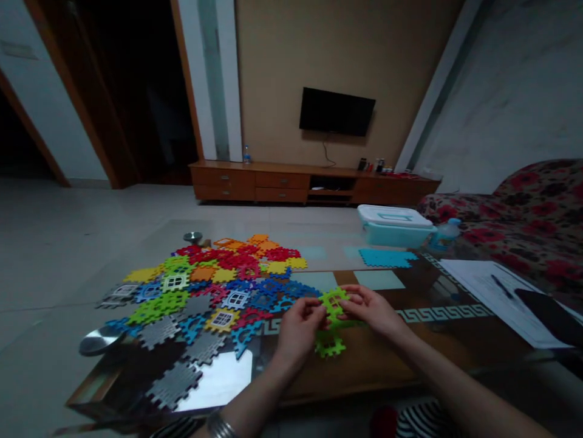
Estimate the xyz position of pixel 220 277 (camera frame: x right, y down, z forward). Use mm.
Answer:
(-167, 185, 492)

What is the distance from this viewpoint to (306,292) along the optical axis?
0.456 m

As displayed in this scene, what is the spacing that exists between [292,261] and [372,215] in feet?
1.207

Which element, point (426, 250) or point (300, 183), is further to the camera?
point (300, 183)

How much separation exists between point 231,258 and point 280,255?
13.2 cm

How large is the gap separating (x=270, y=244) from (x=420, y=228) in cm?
51.3

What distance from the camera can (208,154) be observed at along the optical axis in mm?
1961

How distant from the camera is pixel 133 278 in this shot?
19.31 inches

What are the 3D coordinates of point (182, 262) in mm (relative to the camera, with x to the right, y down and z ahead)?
(-276, 148, 536)

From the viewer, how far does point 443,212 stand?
3.587 feet

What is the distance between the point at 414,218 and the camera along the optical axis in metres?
0.676

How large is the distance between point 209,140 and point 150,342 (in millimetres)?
2051

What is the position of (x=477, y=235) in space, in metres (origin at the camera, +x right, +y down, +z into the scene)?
(1.002, 0.117, 0.922)

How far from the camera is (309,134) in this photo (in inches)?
75.77

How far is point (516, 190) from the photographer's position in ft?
4.065

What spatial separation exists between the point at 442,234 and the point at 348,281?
409 mm

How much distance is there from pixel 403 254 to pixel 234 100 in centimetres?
202.3

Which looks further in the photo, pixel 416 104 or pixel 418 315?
pixel 416 104

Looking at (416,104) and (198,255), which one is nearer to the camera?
(198,255)

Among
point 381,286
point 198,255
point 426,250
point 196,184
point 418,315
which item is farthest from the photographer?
point 196,184

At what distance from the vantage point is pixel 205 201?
1.963 metres

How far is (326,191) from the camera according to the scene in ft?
6.941

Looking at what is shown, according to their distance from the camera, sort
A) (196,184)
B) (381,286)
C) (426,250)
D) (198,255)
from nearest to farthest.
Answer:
(381,286)
(198,255)
(426,250)
(196,184)
